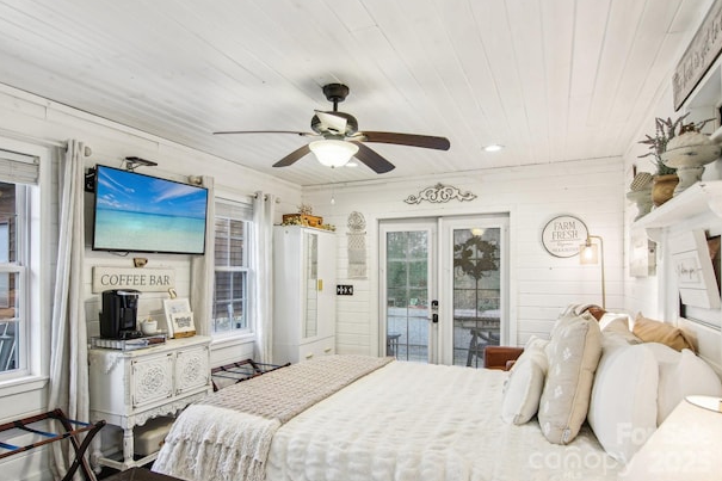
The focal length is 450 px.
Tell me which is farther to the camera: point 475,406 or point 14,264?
point 14,264

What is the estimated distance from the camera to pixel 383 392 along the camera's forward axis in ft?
8.68

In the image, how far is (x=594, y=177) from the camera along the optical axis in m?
4.43

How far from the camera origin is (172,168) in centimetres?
384

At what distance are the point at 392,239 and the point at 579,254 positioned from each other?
2033 mm

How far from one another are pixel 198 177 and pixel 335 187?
1.95m

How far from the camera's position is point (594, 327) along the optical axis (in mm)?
2008

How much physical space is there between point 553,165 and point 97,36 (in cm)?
405

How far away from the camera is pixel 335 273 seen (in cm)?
551

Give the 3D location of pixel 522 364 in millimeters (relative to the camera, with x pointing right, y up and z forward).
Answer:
(826, -636, 2323)

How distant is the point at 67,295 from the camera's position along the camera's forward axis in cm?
292

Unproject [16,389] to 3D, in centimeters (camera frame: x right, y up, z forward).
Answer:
(-208, -90, 271)

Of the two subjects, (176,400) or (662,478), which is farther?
(176,400)

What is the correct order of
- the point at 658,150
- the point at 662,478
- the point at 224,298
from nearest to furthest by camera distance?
the point at 662,478 → the point at 658,150 → the point at 224,298

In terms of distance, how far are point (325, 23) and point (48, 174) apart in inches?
85.4

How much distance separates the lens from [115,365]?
9.67 ft

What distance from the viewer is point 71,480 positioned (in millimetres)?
2819

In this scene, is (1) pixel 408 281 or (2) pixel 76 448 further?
(1) pixel 408 281

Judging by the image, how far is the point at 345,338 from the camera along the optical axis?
5466mm

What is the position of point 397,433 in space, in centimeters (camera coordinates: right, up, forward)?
(16, -86, 200)

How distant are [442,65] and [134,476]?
7.54 feet

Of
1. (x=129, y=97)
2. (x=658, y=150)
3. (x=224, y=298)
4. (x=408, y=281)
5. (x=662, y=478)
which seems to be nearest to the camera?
(x=662, y=478)

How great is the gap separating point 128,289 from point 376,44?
2.55 meters
